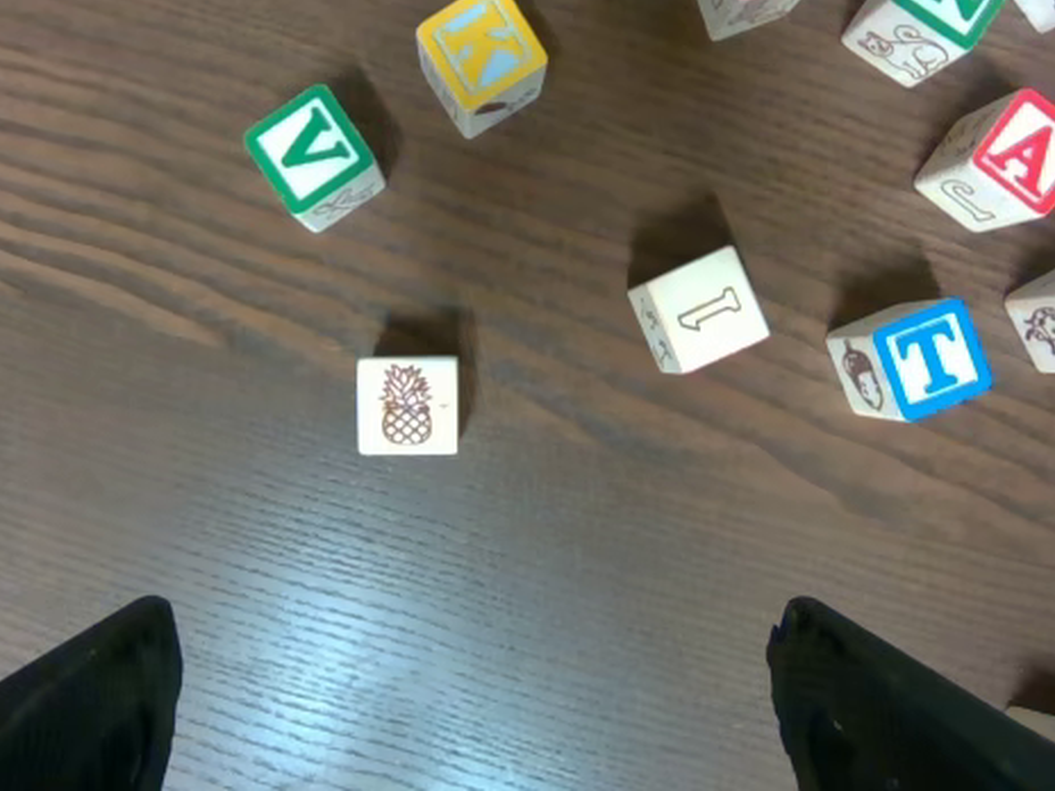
**To drag the blue-lettered cube at (910, 362) away from the pineapple block at (405, 382), should I pull it rightward in the picture?**
Yes

**Someone sees this photo reflected in a mirror. Which half, left or right, should they look at to find the blue-lettered cube at (910, 362)?**
Left

**A scan reads the image's pixels row by row starting from the top. Which does it reach first, the green-lettered cube at (314, 157) or the blue-lettered cube at (910, 362)?**
The green-lettered cube

**Would the NumPy slice img[:, img.shape[1] // 2:] include the green-lettered cube at (314, 157)?**
No

